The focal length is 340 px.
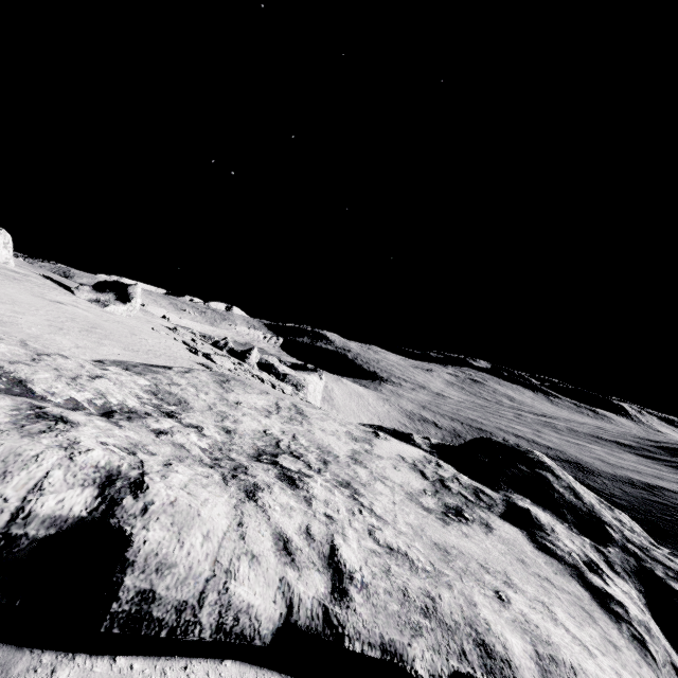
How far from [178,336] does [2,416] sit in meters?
27.1

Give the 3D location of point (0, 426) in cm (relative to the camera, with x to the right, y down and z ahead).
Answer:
(-365, 94, 366)

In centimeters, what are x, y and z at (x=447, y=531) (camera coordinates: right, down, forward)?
(243, 430, 758)

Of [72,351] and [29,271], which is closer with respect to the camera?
[72,351]

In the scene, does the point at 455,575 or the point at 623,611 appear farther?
the point at 623,611

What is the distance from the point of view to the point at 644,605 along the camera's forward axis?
8484 mm

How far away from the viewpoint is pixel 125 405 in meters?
6.52

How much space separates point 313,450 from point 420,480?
348 centimetres

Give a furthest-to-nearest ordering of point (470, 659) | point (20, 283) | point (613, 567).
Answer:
point (20, 283) → point (613, 567) → point (470, 659)

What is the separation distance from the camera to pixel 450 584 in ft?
18.1

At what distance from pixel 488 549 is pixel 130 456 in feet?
24.8

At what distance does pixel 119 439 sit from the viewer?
463 centimetres

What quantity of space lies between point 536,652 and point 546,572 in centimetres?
337

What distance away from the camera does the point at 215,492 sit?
447cm

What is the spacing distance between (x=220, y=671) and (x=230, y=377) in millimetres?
10217

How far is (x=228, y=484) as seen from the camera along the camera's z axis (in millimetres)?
4977

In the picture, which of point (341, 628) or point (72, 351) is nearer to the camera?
point (341, 628)

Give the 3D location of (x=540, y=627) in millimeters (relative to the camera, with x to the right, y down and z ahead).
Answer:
(3270, 4677, 5492)

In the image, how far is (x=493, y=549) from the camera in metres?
7.68

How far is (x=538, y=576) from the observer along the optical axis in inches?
290

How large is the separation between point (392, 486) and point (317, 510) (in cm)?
367

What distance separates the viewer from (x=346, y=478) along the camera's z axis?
8.05 m

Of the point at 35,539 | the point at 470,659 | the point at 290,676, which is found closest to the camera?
the point at 35,539
